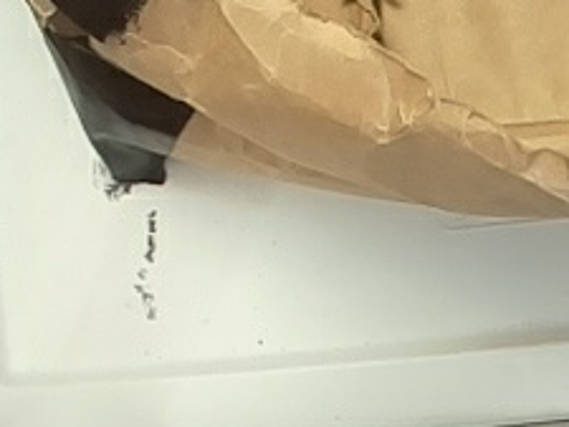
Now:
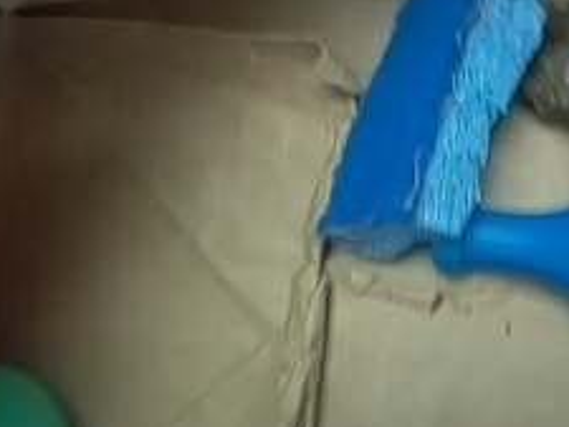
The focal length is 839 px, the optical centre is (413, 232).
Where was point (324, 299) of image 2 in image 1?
out of view
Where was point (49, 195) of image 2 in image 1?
out of view
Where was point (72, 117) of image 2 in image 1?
out of view
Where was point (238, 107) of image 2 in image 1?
out of view
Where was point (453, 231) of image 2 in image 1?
out of view
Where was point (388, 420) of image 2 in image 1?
out of view
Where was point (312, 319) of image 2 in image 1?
out of view
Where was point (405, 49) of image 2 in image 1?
out of view
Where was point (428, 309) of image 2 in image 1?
out of view
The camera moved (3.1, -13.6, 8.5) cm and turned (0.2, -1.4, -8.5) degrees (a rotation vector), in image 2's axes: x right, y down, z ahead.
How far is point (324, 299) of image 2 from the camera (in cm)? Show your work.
In image 1: out of view, so can't triangulate
Depth by eye ~ 19.8 cm
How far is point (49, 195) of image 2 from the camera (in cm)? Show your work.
In image 1: out of view, so can't triangulate
Depth by eye ~ 20.5 cm
